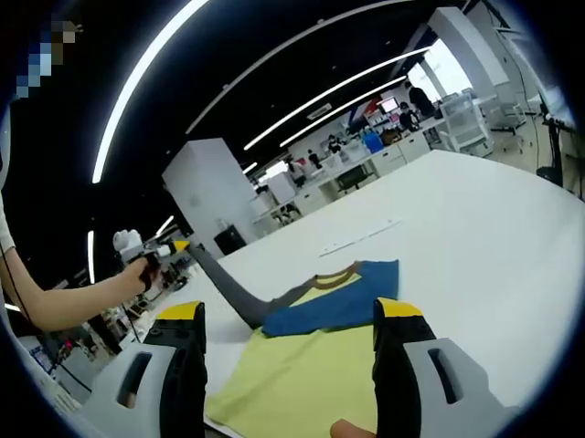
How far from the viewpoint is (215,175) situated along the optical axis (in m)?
3.095

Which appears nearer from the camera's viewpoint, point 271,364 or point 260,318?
point 271,364

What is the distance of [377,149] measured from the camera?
2.201 metres

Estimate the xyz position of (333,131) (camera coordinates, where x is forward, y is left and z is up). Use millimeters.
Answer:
(5654, -1442, 2812)

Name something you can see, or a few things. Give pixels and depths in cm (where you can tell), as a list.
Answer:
- table [476, 237]
- grey sleeve [234, 287]
- garment [306, 360]: 26.8 cm

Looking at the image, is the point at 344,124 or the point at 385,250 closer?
the point at 385,250

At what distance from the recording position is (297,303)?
1.465 ft

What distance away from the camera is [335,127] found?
18.324 ft

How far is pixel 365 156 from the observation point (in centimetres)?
229.6

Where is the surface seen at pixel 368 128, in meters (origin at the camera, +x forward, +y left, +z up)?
(5.273, -2.554, 2.893)

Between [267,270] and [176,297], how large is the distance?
100.3 centimetres

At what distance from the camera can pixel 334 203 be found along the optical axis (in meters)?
1.128

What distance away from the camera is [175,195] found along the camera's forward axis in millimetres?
3269

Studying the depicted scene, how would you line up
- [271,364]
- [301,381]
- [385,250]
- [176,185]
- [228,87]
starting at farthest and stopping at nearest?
1. [176,185]
2. [228,87]
3. [385,250]
4. [271,364]
5. [301,381]

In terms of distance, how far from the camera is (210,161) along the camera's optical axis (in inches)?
123.61

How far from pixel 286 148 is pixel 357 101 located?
2935mm

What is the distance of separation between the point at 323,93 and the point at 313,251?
16.617 feet

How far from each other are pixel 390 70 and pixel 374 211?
24.687ft
